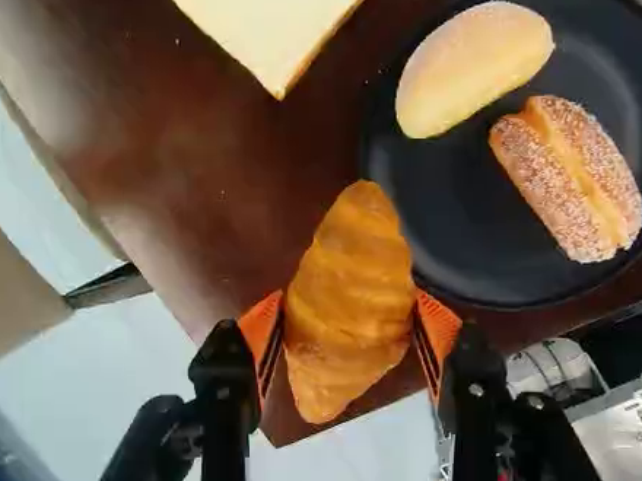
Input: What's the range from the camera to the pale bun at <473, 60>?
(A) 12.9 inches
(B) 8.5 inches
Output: B
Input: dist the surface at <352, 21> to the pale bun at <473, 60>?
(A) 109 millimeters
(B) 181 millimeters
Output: A
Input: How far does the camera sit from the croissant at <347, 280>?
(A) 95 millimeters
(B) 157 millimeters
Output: B
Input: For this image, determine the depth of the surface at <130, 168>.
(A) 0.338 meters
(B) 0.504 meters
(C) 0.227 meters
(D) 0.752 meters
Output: A
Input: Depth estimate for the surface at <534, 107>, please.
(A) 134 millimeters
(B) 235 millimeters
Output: B
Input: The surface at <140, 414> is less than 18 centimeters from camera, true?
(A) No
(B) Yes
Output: B
